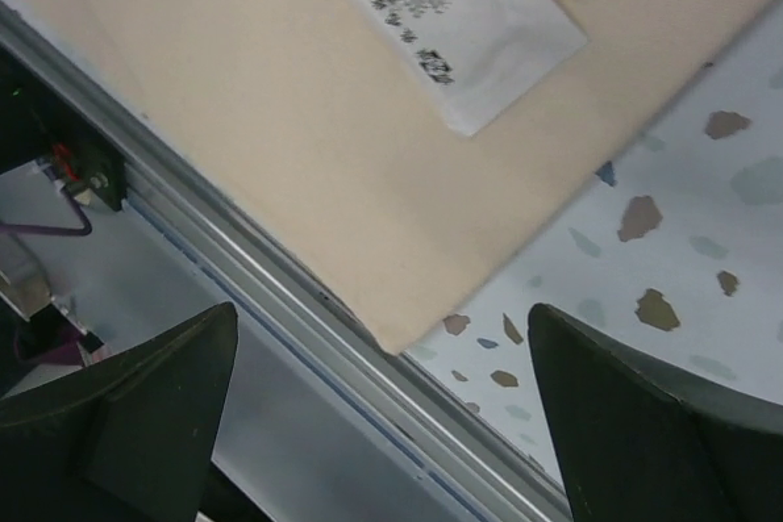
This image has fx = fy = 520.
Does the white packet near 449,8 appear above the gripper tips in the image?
Yes.

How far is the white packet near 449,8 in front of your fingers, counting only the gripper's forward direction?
Around 8.7 cm to go.

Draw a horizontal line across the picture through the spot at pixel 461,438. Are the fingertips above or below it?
In the picture, the fingertips are above the spot at pixel 461,438.

